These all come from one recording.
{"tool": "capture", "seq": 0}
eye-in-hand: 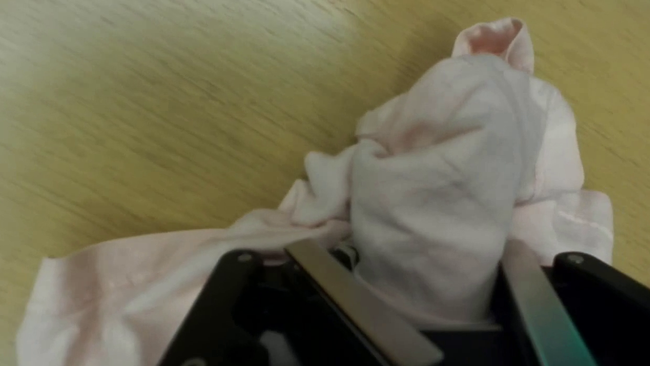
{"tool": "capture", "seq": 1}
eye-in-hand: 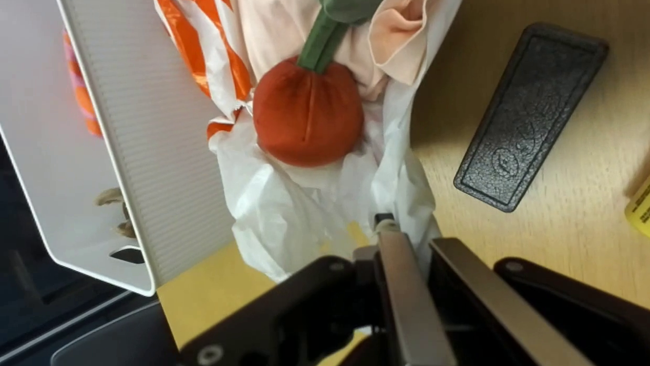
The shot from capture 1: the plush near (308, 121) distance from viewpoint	7.6 in
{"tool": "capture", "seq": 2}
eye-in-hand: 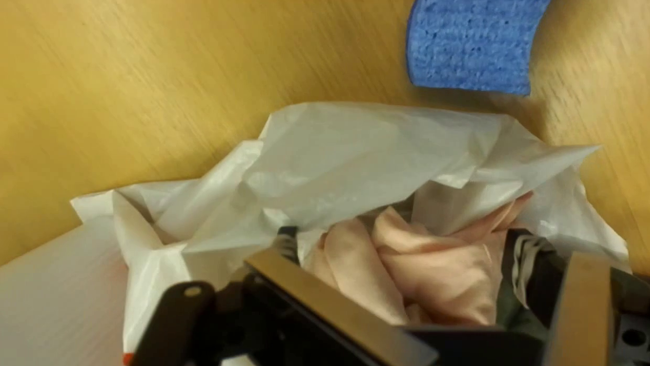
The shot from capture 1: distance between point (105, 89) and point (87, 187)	9.1 in
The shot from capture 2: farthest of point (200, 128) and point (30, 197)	point (30, 197)
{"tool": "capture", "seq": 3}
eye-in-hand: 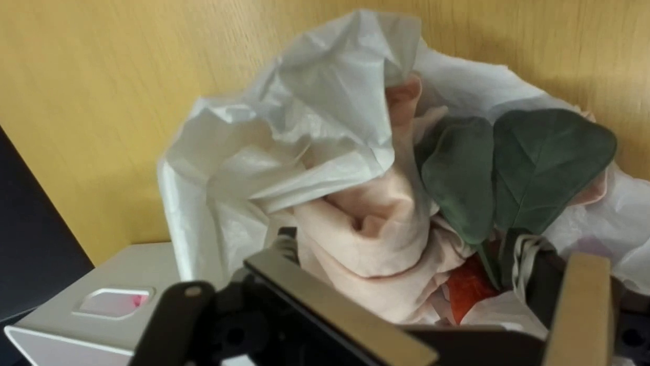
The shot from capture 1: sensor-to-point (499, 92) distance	10.6 in
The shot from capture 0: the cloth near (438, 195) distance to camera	4.3 in
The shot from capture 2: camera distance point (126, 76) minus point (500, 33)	3.3 in
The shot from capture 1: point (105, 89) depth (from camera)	11.5 in
